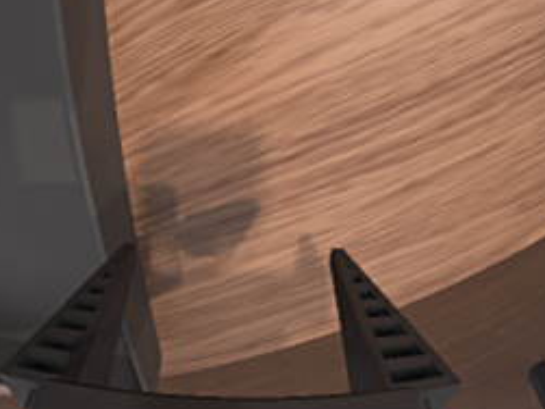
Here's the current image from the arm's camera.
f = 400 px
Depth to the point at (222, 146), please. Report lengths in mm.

168 mm or so.

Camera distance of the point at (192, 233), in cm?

I'd estimate 19.3 cm.

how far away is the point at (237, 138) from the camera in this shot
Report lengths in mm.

Its depth is about 166 mm.

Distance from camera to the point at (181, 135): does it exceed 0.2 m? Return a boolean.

false

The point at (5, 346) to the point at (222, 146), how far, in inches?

It's about 8.7 in.

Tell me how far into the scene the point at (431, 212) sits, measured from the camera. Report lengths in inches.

It's about 7.8 in away.

